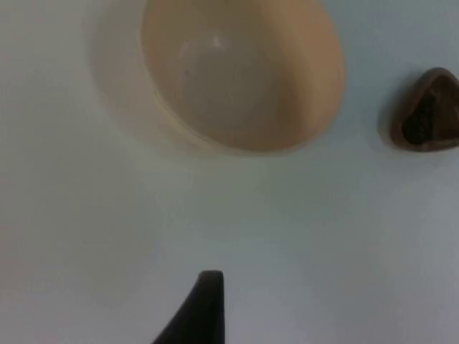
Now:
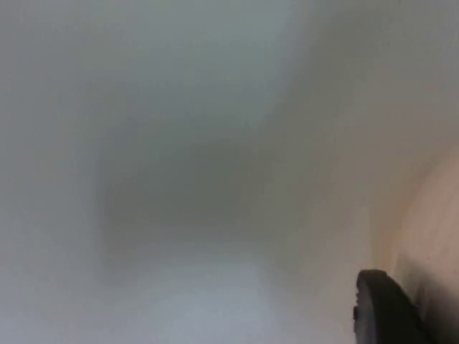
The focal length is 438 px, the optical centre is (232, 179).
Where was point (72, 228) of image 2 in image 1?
[11, 92]
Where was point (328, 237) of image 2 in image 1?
[132, 92]
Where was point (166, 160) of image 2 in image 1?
[45, 65]
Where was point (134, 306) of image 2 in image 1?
[44, 122]
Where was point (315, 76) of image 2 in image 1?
[104, 28]
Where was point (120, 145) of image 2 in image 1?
[25, 61]
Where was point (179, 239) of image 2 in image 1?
[58, 95]
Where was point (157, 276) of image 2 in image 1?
[51, 110]
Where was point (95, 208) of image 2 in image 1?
[19, 84]
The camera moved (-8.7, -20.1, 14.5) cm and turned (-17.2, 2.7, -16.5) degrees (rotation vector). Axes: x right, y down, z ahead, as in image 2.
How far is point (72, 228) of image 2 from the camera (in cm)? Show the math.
In image 1: (11, 92)
Lens distortion: small
With the camera's turn undone = (11, 92) rotated by (17.2, -2.7, 16.5) degrees = (11, -138)
Parallax in y = -138 - 228 = -366 px
Pixels from centre = -138 - 179 = -317 px
Depth = (focal length × move down - pixels from centre × move ahead) / parallax = (438 × (-20.1) - (-317) × 14.5) / (-366) = (-8803.8 - (-4596.5)) / (-366) = -4207.3 / (-366) = 11.5 cm
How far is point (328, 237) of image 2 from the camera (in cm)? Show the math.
In image 1: (132, 92)
Lens distortion: small
With the camera's turn undone = (132, 92) rotated by (17.2, -2.7, 16.5) degrees = (150, -92)
Parallax in y = -92 - 237 = -329 px
Pixels from centre = -92 - 179 = -271 px
Depth = (focal length × move down - pixels from centre × move ahead) / parallax = (438 × (-20.1) - (-271) × 14.5) / (-329) = (-8803.8 - (-3929.5)) / (-329) = -4874.3 / (-329) = 14.8 cm
